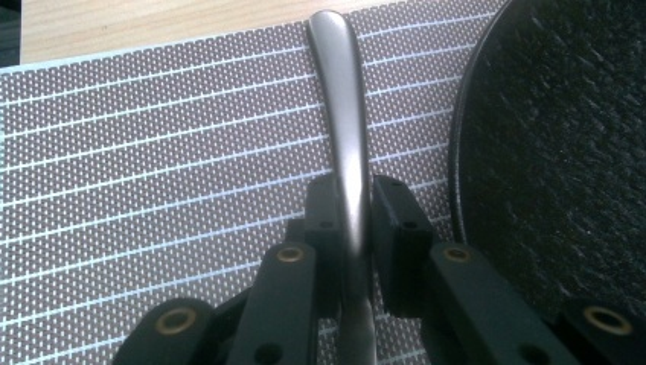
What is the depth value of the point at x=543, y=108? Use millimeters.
~109 mm
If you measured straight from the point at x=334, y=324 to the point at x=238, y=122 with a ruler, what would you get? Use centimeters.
~7.6 cm
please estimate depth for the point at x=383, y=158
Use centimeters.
~11.3 cm
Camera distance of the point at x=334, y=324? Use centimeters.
~8.9 cm
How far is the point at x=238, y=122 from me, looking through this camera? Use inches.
~4.8 in
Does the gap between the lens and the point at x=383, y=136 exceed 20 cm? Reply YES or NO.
NO
